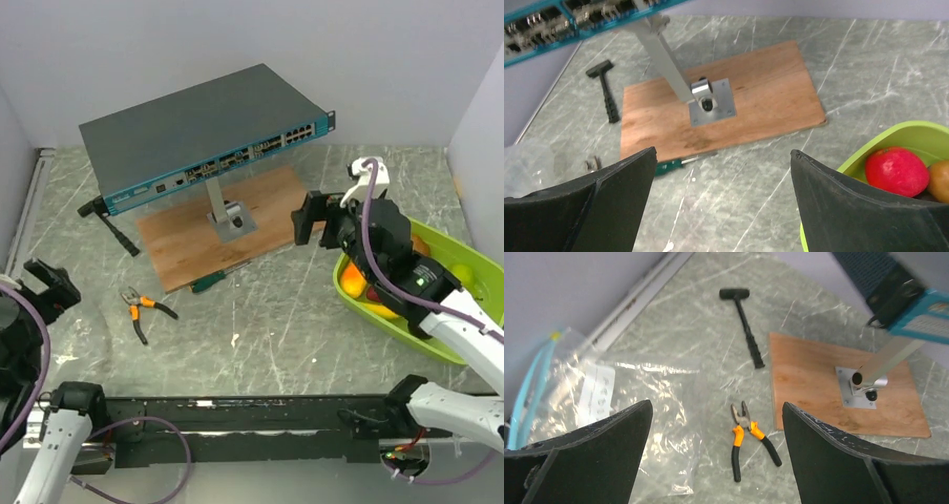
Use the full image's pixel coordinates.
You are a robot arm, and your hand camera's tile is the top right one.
In the direction the gripper is pointing, how far off is the brown round fruit located at (939, 181)? 2.5 in
How far is the green screwdriver located at (669, 165) beyond where the jaws currently end, along the gripper axis? 6.0 in
find the forward offset of the red apple located at (895, 170) from the fingertips along the tool axis 3.0 in
